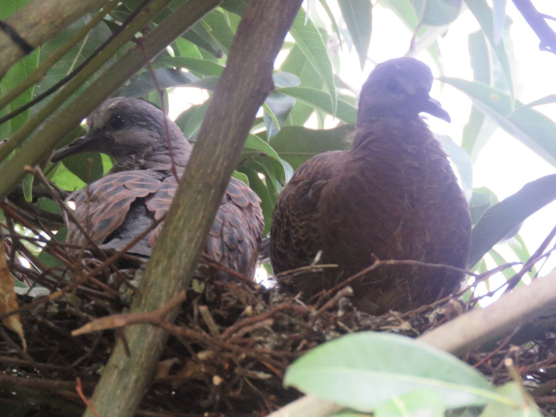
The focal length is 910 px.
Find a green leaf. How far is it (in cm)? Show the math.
Position in the image: (386, 372)
Endpoints: (289, 367), (514, 402)
Apparent span = √((514 − 289)² + (402 − 367)²) = 228 px
Real span ≈ 12.5 cm
Distance = focal length × real span / apparent span = 910 × 12.5 / 228 = 49.9 cm
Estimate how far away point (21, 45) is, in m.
0.60
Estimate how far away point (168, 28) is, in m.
0.67
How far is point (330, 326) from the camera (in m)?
0.67
